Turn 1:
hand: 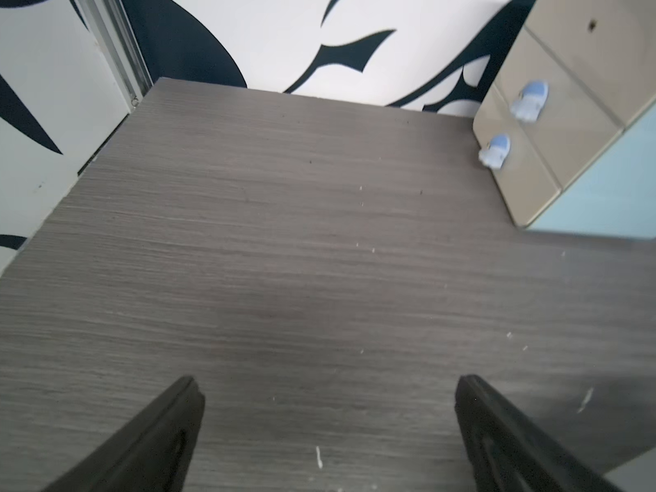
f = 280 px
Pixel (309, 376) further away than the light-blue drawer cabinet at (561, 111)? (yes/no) no
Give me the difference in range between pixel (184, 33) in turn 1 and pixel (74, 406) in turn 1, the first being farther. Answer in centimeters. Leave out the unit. 19
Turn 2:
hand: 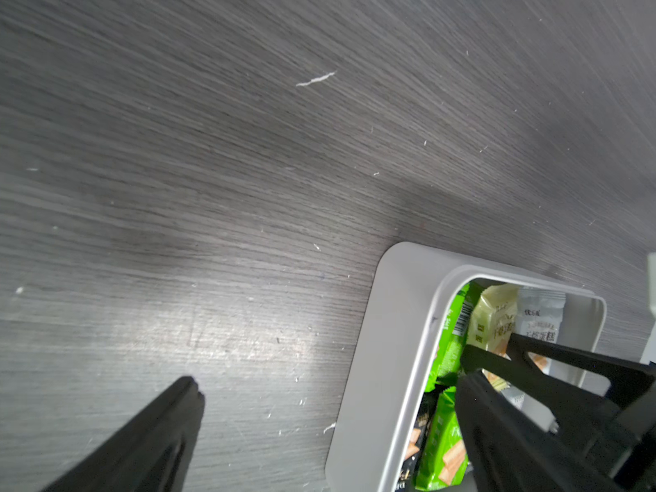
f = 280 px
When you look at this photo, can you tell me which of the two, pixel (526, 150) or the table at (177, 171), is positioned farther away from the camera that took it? pixel (526, 150)
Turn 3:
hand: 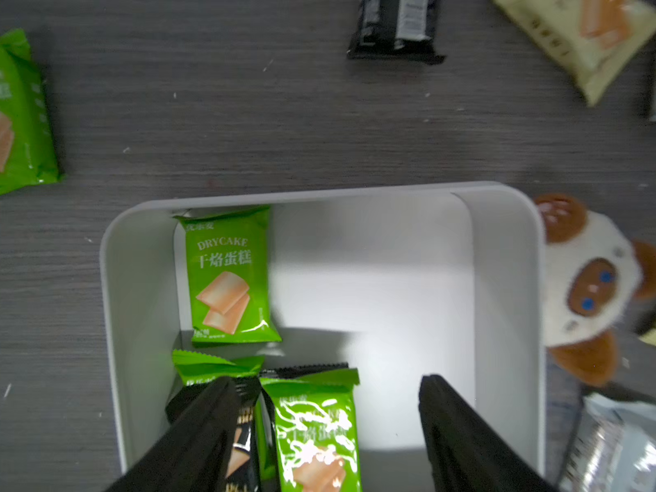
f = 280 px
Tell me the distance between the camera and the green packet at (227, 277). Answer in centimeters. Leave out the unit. 14
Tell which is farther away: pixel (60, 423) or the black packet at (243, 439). pixel (60, 423)
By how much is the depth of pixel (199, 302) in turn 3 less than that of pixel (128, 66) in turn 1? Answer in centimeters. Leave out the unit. 22
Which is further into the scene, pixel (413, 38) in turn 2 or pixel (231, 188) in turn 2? pixel (413, 38) in turn 2
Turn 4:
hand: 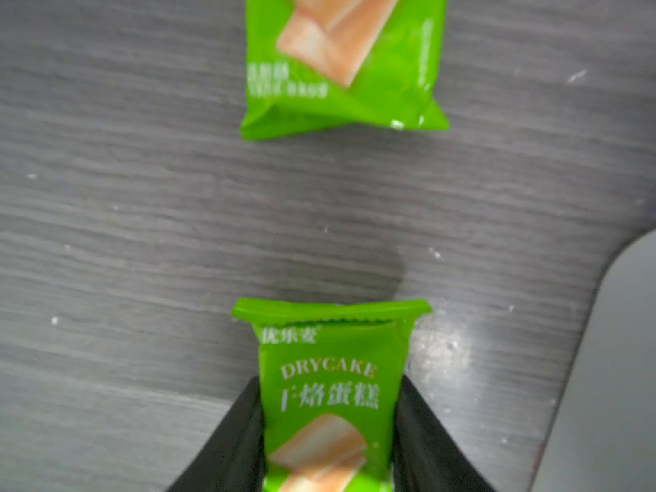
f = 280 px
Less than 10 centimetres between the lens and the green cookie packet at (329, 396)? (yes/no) yes
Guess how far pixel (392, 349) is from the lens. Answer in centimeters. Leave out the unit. 7
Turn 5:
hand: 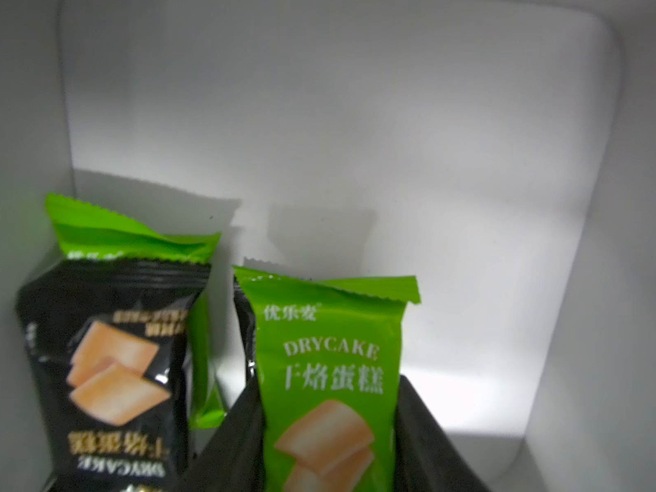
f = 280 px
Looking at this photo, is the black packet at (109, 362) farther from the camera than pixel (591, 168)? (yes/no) no
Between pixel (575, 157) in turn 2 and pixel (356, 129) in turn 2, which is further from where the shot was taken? pixel (575, 157) in turn 2
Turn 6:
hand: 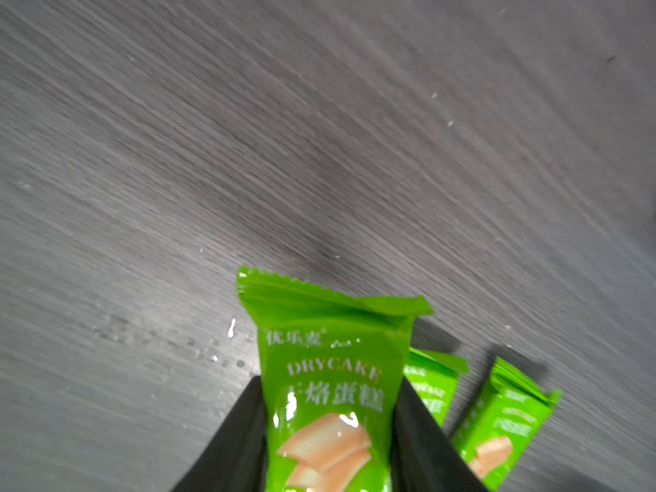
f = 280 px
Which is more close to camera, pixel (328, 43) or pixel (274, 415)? pixel (274, 415)
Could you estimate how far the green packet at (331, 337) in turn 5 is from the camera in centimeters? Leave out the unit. 7
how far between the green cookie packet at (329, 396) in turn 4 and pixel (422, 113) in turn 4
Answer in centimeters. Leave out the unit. 7
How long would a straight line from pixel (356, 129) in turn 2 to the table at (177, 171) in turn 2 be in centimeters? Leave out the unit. 10
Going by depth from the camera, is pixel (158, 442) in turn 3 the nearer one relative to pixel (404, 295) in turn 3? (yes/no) yes
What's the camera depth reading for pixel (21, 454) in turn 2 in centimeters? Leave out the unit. 12
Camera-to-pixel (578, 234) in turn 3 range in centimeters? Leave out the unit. 14
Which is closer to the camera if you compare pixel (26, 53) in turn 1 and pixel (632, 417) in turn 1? pixel (632, 417) in turn 1
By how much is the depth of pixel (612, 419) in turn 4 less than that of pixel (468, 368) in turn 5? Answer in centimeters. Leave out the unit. 4
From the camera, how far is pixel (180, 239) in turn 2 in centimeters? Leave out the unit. 13
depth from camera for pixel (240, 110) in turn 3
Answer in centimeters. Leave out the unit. 16
